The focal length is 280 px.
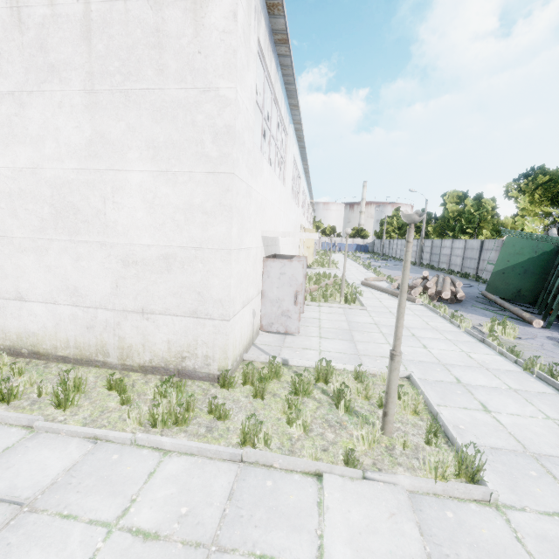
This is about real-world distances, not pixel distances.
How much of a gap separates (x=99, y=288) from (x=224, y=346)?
2.77 metres

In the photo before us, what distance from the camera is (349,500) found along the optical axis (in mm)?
3080

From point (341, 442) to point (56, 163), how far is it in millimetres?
6991

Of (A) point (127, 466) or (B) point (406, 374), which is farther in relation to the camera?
(B) point (406, 374)

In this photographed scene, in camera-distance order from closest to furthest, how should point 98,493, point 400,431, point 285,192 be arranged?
1. point 98,493
2. point 400,431
3. point 285,192

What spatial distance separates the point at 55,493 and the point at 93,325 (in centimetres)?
329

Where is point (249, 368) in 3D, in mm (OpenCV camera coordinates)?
(-665, 1958, 6172)

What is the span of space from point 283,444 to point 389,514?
1.50 metres

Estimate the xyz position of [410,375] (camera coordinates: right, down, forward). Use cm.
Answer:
(282, 205, 600)

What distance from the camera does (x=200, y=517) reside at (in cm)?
287

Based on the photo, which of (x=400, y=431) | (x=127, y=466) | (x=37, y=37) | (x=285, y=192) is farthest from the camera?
(x=285, y=192)

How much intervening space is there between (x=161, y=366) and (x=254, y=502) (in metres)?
3.37

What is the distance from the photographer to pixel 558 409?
206 inches

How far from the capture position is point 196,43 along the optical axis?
4.66 m

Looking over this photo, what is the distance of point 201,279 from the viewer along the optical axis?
523cm

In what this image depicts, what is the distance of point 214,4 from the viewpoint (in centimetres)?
454

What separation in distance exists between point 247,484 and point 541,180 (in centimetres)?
2960

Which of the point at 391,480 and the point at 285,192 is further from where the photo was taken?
the point at 285,192

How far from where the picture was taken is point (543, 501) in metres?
3.27

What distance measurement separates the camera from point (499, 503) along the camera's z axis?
127 inches

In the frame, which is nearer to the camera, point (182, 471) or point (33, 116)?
point (182, 471)

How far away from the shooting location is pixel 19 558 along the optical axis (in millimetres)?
2434

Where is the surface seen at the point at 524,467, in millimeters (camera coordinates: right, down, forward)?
(3301, 2536, 3766)
